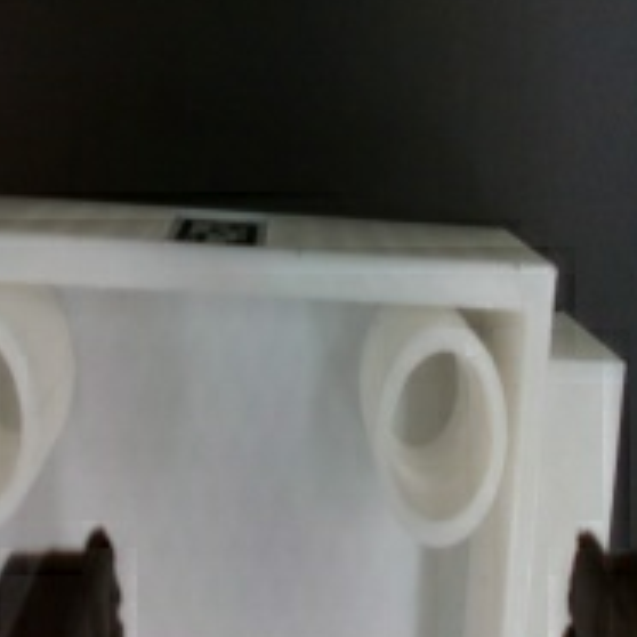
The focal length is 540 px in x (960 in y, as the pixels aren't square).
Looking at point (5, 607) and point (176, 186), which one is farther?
point (176, 186)

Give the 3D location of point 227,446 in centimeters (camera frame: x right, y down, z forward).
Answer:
(-2.7, 2.1, 16.1)

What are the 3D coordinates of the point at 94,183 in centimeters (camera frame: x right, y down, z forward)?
(-6.2, -2.1, 14.9)

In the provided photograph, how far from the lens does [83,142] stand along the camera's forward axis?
0.15m

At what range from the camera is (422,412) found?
16.0 centimetres

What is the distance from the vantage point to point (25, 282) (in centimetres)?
12.6

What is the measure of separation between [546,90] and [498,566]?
0.251 feet

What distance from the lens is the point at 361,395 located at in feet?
0.51

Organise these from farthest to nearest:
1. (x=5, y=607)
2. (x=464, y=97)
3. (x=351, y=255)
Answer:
(x=464, y=97), (x=351, y=255), (x=5, y=607)

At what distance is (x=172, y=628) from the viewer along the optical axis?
167 mm

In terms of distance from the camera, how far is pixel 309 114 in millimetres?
151

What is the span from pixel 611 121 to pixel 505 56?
0.03 metres

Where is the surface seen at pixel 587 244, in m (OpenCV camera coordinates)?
(0.080, -0.012, 0.163)

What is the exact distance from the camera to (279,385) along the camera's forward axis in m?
0.16

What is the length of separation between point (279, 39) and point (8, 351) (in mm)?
81

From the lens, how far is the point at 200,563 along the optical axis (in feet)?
0.54

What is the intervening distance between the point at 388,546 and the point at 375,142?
2.74 inches

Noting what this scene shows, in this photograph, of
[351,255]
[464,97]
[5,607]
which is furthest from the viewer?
[464,97]

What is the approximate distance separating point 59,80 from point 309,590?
11.0 cm

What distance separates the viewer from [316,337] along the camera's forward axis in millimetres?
158

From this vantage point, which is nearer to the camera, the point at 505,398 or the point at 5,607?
the point at 5,607

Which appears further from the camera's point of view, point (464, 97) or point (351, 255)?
point (464, 97)

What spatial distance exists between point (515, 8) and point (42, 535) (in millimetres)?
161
